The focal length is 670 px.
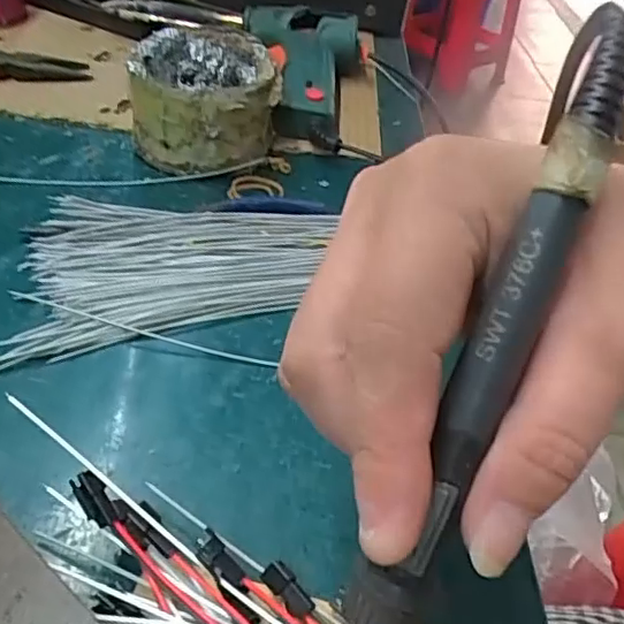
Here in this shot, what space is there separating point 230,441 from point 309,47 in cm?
32.5

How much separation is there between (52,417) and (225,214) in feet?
0.468

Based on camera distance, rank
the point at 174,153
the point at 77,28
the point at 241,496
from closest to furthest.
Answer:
the point at 241,496 → the point at 174,153 → the point at 77,28

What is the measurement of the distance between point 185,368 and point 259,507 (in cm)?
7.5

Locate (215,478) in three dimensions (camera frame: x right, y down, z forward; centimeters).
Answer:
(-3.6, 6.2, 25.1)

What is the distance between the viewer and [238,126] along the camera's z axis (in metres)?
0.387

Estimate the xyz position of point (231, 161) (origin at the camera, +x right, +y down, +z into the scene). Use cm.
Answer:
(-4.8, -9.1, 40.4)

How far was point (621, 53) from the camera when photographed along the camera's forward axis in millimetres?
140

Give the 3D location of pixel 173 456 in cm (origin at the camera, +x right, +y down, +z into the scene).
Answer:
(-5.3, 5.5, 25.6)

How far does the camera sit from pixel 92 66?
0.487 metres

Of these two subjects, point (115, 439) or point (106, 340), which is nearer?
point (115, 439)

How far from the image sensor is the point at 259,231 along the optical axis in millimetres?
354

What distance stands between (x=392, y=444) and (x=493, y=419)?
0.025 meters

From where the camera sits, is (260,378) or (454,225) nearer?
(454,225)

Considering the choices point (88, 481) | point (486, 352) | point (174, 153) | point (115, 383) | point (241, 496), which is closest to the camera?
point (486, 352)

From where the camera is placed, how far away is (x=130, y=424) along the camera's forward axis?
26.7 cm

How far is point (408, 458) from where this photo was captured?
133mm

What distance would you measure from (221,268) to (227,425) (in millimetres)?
89

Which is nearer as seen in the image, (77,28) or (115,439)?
(115,439)

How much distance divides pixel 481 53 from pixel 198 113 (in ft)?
8.293

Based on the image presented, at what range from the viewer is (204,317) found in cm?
31.3

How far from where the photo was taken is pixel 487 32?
8.415 ft

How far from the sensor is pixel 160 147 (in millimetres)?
396
